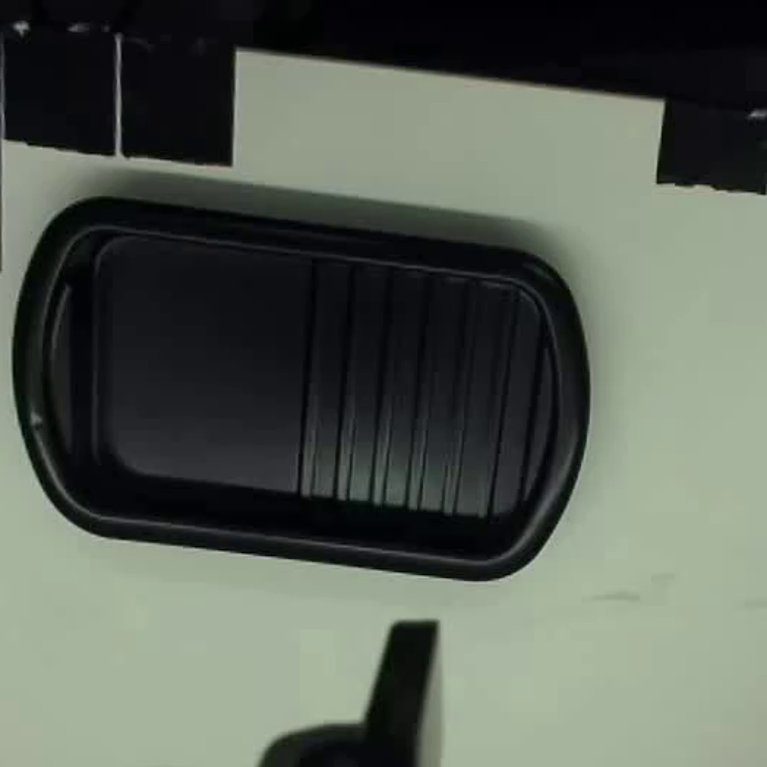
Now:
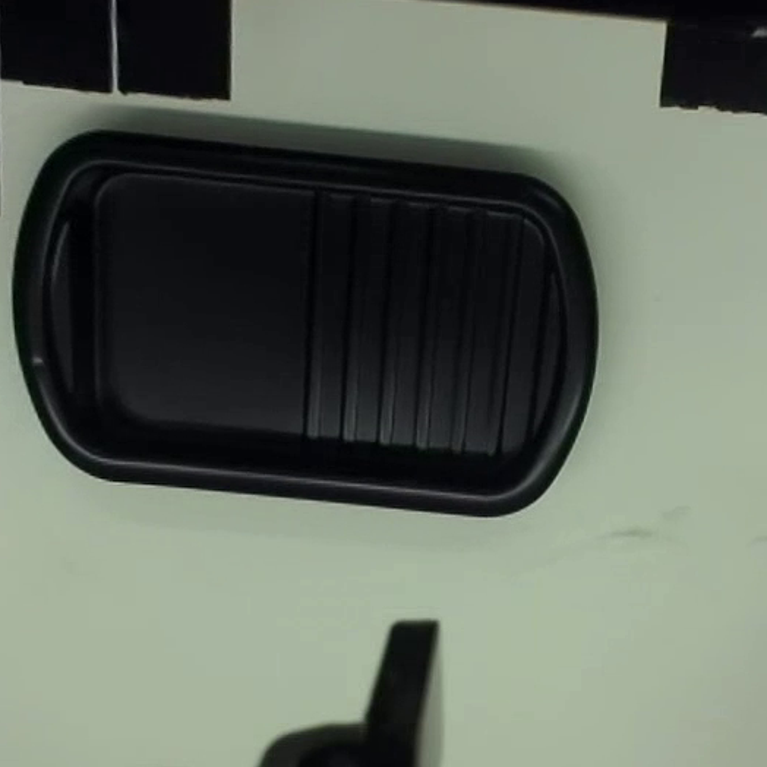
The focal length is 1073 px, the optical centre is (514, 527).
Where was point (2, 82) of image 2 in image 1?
[6, 142]
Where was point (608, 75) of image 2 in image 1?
[604, 152]
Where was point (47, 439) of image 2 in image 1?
[44, 495]
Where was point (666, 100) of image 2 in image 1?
[662, 177]
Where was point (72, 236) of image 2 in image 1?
[73, 299]
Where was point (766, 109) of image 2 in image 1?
[760, 188]
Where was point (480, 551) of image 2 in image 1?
[471, 611]
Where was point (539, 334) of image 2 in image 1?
[532, 402]
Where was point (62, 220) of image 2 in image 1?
[63, 283]
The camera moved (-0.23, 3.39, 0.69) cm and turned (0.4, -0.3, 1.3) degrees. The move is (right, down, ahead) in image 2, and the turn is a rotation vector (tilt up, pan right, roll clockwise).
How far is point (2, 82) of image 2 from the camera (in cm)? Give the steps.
Same point in image 1: (6, 142)
Lens distortion: small
Corrected for the turn = (6, 142) rotated by (-0.4, 0.3, -1.3) degrees = (6, 163)
Parallax in y = 163 − 82 = 81 px
Pixels from centre = 163 − 527 = -364 px
Depth = (focal length × move down − pixels from centre × move ahead) ÷ parallax = (1073 × 3.39 − (-364) × 0.69) ÷ 81 = (3637.47 − (-251.16)) ÷ 81 = 3888.63 ÷ 81 = 48.0 cm
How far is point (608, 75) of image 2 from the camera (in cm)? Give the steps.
Same point in image 1: (604, 152)
Lens distortion: small
Corrected for the turn = (604, 152) rotated by (-0.4, 0.3, -1.3) degrees = (601, 158)
Parallax in y = 158 − 75 = 83 px
Pixels from centre = 158 − 527 = -369 px
Depth = (focal length × move down − pixels from centre × move ahead) ÷ parallax = (1073 × 3.39 − (-369) × 0.69) ÷ 83 = (3637.47 − (-254.61)) ÷ 83 = 3892.08 ÷ 83 = 46.9 cm
